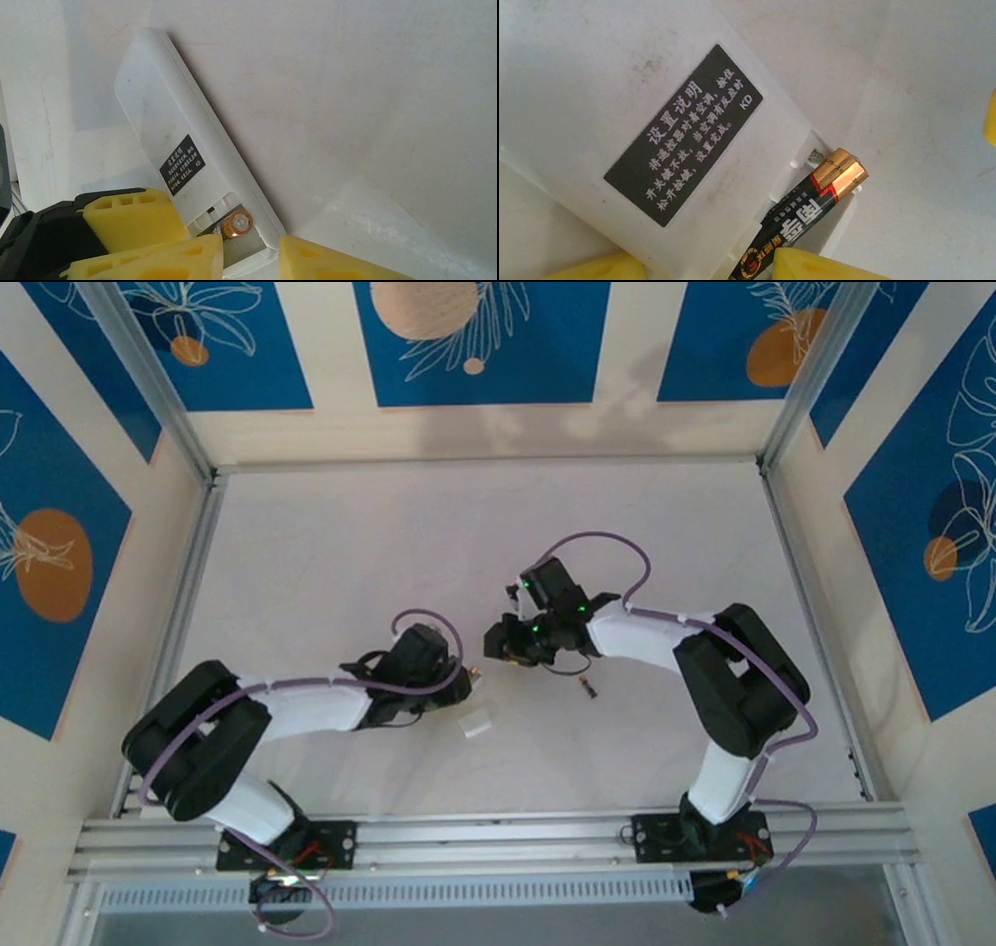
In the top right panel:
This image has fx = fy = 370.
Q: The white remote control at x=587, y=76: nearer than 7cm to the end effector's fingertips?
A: yes
